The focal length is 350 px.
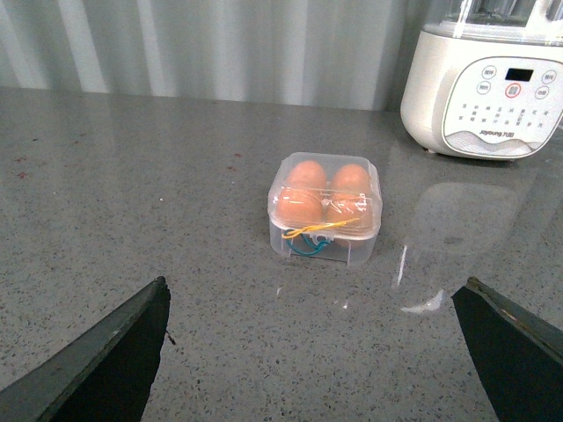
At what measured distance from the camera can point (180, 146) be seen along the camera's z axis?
522 millimetres

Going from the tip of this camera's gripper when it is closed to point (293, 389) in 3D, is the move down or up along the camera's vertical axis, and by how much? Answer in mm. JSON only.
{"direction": "down", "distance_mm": 84}

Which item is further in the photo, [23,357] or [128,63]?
[128,63]

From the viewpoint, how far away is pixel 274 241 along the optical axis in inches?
12.51

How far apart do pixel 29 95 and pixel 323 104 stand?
0.608m

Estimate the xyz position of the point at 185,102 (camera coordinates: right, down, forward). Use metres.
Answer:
(-0.197, -0.235, 0.722)

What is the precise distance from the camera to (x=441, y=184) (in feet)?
1.491

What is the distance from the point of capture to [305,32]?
2.215 feet

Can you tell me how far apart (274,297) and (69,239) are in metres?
0.200

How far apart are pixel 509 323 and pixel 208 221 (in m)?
0.305

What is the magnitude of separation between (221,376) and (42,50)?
0.804 m

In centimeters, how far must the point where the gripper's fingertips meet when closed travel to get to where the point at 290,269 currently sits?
20.2

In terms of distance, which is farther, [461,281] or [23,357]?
[461,281]

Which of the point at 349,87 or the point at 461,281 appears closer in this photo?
the point at 461,281

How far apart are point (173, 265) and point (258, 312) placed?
0.089m

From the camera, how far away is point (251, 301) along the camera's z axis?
0.883 ft

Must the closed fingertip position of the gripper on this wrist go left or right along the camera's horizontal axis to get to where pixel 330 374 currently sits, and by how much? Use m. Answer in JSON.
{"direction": "right", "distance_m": 0.022}

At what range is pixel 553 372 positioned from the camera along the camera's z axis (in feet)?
0.230

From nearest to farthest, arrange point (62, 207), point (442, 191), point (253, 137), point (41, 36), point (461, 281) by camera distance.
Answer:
point (461, 281)
point (62, 207)
point (442, 191)
point (253, 137)
point (41, 36)

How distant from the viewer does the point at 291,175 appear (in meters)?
0.336

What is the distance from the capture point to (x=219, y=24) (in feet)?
2.215

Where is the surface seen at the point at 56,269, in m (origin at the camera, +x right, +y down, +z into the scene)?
(-0.186, 0.044, 0.289)

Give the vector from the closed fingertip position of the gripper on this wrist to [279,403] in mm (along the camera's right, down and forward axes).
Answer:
(-10, 88, 102)

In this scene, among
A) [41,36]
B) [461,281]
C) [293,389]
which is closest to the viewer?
[293,389]

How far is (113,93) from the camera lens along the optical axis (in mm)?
751

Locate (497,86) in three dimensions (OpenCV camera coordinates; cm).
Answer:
(27.6, -16.5, 44.2)

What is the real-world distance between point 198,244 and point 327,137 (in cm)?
34.0
